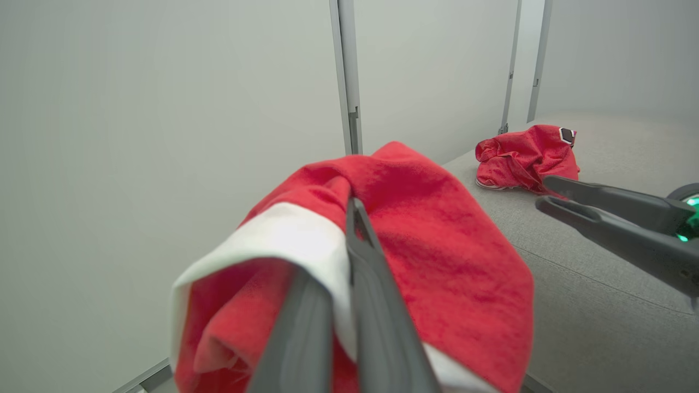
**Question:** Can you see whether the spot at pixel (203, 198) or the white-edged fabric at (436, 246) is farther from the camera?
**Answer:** The spot at pixel (203, 198)

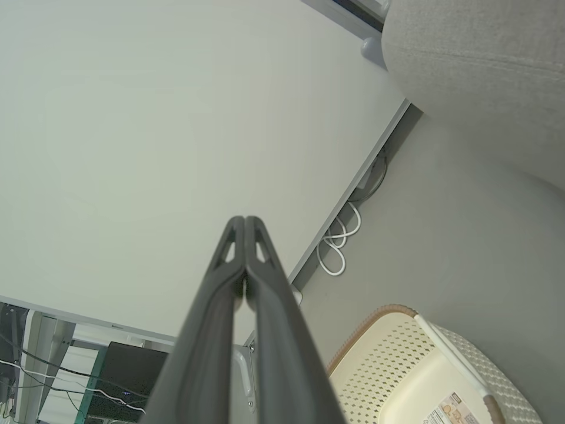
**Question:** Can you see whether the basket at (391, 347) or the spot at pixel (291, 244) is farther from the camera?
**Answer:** The spot at pixel (291, 244)

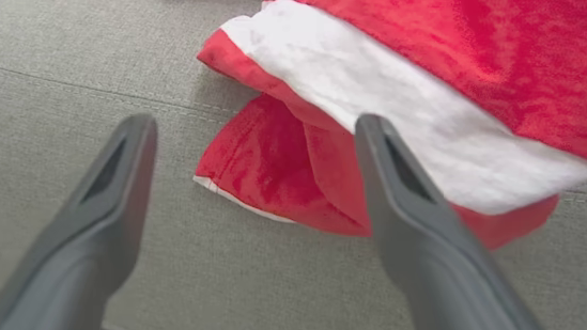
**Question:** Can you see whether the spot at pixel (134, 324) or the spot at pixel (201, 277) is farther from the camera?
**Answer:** The spot at pixel (134, 324)

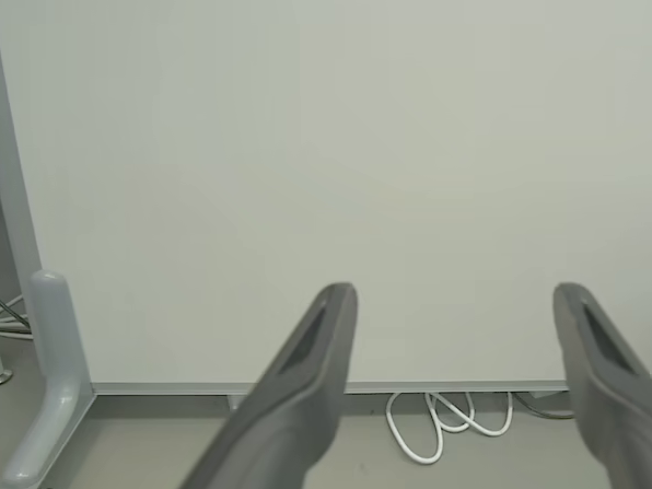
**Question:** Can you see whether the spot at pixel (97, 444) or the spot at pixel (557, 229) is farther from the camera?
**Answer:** The spot at pixel (97, 444)

